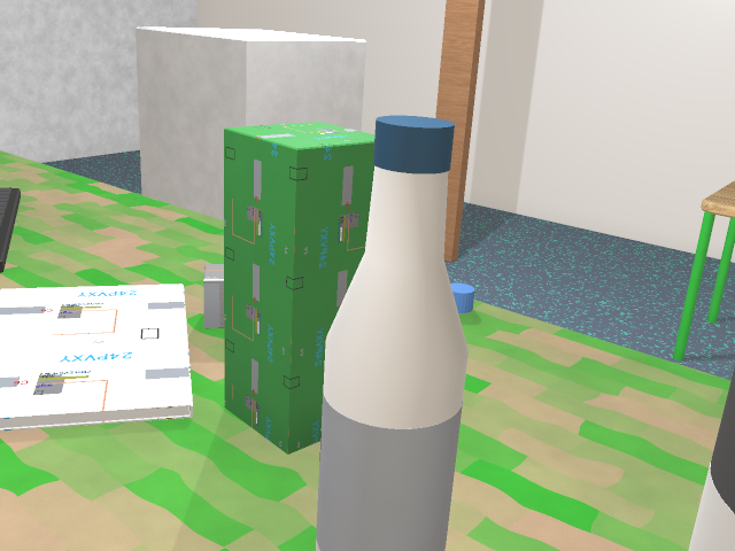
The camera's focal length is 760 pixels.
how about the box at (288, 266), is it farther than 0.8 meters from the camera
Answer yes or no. no
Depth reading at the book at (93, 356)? about 0.573 meters
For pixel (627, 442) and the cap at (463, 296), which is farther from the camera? the cap at (463, 296)
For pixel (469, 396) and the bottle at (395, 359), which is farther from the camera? pixel (469, 396)
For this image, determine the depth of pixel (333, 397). about 0.311 meters
